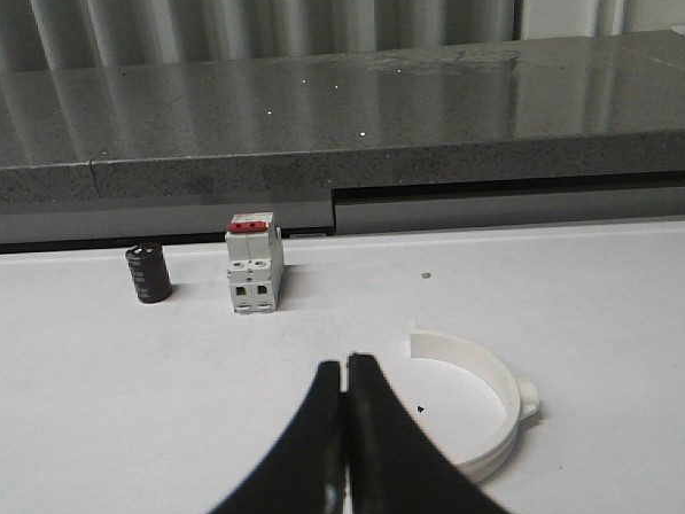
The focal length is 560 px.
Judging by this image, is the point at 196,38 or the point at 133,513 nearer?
the point at 133,513

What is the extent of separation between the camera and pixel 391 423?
3.41 inches

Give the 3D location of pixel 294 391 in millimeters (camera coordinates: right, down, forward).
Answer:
(-33, 92, 386)

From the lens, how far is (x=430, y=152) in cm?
53.6

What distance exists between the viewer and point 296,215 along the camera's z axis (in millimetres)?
574

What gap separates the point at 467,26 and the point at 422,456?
1121 millimetres

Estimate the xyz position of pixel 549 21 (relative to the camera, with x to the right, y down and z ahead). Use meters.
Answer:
(0.381, -0.436, 1.045)

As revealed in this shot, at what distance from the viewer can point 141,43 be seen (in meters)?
1.11

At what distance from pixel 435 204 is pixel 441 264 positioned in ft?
0.26

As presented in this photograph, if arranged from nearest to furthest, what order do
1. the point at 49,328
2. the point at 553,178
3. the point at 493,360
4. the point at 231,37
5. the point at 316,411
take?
the point at 316,411 < the point at 493,360 < the point at 49,328 < the point at 553,178 < the point at 231,37

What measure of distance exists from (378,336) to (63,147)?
39.7 cm

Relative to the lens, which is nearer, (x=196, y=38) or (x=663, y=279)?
(x=663, y=279)

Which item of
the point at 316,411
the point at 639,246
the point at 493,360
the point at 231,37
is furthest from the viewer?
the point at 231,37

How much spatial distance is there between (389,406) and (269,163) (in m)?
0.47

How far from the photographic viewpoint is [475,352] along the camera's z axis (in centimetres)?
38.4

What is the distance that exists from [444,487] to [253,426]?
1.012 ft

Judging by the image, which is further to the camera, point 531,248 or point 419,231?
point 419,231

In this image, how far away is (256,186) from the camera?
552mm

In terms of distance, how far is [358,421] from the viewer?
0.294ft

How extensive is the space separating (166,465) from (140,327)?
0.513 ft

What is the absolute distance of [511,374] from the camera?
1.171ft

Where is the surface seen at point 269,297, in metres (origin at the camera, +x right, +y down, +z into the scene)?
(-0.061, 0.034, 0.467)

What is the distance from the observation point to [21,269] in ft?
1.88
